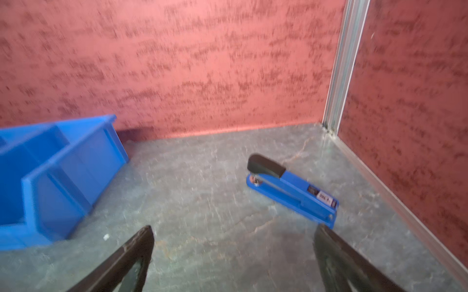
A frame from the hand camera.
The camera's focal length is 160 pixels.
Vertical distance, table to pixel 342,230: 0.0 centimeters.
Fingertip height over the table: 14.6 centimeters.
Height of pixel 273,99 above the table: 6.5 centimeters.
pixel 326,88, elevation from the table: 7.7 centimeters.
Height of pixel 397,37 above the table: 19.3 centimeters.
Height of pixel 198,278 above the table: 0.0 centimeters.
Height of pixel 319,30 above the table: 21.1 centimeters.
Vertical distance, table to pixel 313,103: 4.2 centimeters.
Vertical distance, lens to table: 24.0 centimeters.
